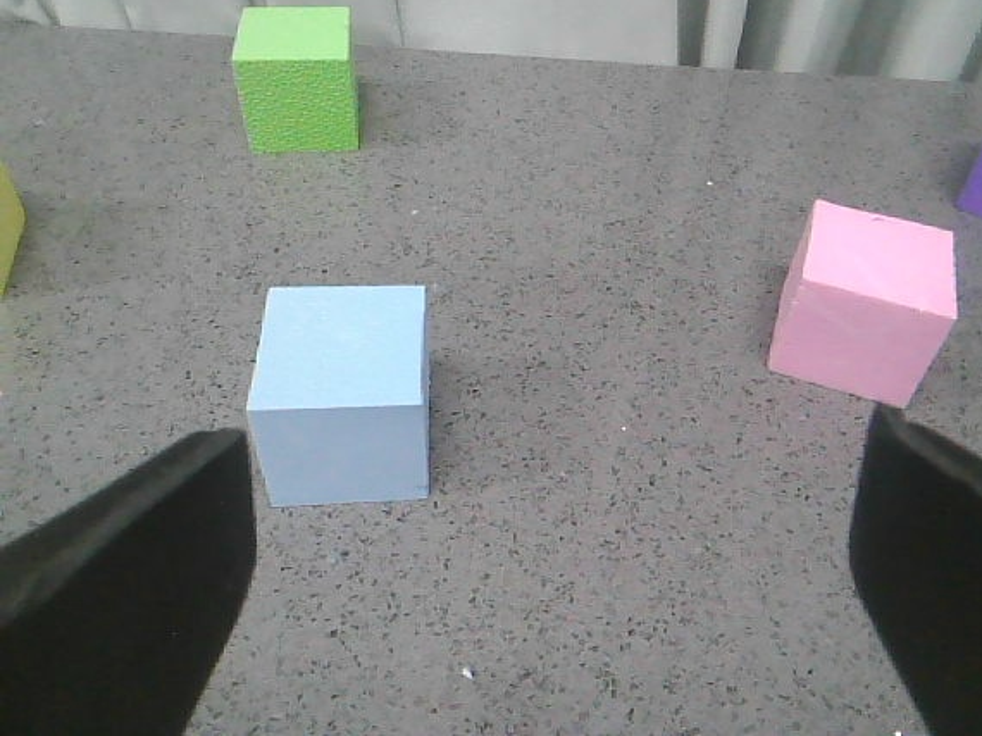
- the smoother blue block at pixel 338,395 span across (centimetres): 6.0
- the smoother blue block at pixel 338,395/the green cube at pixel 293,50 closer to camera: smoother blue block
- the green cube at pixel 293,50 aperture needed (centimetres): 6.3
